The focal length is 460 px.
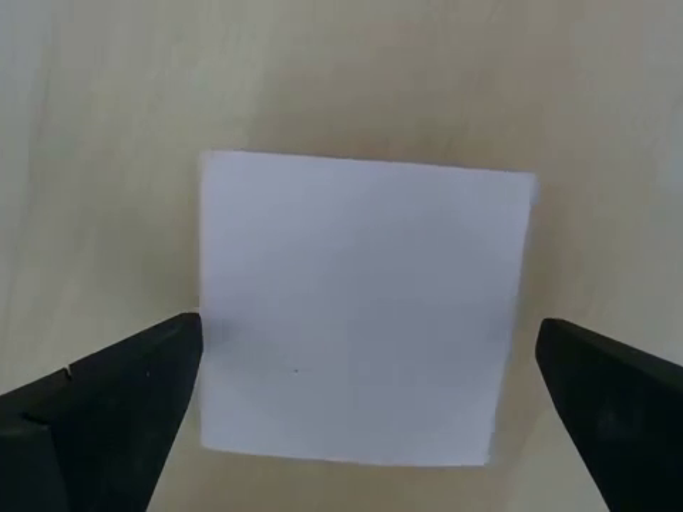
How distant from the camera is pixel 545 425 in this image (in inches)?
5.13

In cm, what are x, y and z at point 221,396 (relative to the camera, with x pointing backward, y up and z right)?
(-12.6, -3.9, -3.3)

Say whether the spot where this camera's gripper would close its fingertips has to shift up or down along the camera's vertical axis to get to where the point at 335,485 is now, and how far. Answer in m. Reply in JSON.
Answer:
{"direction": "down", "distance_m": 0.047}

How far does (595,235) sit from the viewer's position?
0.389 feet

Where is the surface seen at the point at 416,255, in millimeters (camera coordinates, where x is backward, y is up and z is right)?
(-118, 0, 19)

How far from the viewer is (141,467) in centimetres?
8.0

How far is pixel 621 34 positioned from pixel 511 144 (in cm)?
3.4

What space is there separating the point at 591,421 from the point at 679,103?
7.9 cm

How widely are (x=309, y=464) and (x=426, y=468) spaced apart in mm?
34

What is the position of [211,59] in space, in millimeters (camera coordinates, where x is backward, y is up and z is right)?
(-107, 46, -31)

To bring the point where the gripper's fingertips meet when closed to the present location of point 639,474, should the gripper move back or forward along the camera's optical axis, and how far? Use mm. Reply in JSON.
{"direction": "back", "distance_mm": 32}

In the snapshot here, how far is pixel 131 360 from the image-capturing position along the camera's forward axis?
78 millimetres

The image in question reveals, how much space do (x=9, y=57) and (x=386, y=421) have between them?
0.131m

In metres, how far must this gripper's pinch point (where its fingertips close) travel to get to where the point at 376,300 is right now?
0.014

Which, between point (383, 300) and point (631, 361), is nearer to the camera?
point (631, 361)

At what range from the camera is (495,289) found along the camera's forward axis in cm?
11.9

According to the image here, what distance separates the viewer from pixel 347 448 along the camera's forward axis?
129 millimetres

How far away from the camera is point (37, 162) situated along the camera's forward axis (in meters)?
0.111

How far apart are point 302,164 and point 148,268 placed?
0.157 feet

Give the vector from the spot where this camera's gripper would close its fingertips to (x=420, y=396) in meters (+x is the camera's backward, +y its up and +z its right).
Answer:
(-0.016, -0.018, 0.014)

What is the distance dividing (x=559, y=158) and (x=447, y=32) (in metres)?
0.041

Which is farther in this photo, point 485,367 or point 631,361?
point 485,367

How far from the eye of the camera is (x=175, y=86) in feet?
0.354

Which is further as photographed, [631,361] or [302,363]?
[302,363]

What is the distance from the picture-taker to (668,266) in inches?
4.75
